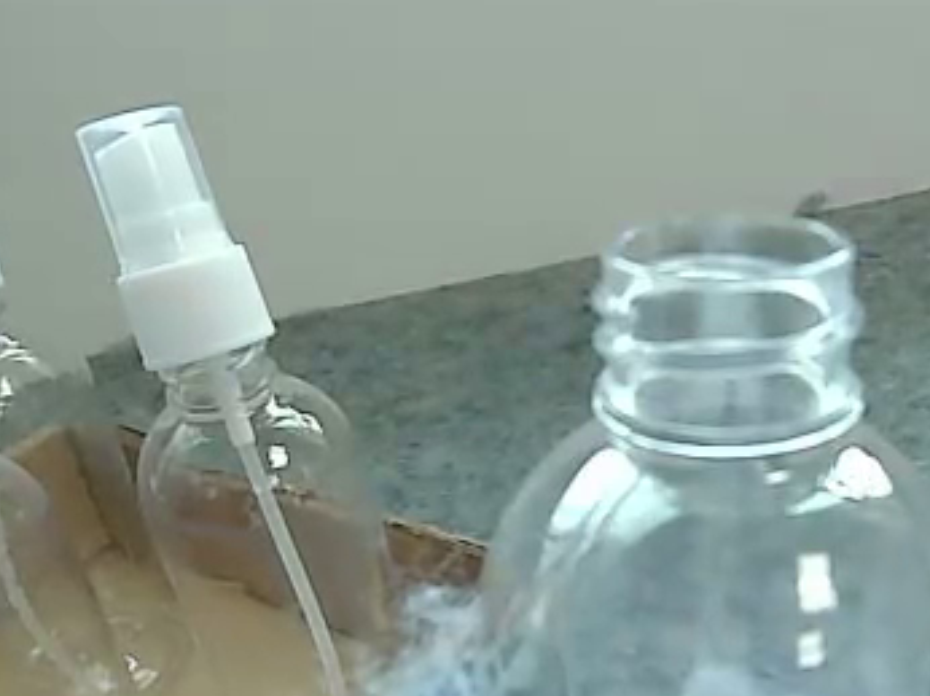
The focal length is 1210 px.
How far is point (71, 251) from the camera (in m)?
0.424
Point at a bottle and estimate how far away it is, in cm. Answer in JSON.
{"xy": [256, 503], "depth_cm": 22.2}
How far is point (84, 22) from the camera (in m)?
0.389
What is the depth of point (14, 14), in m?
0.383
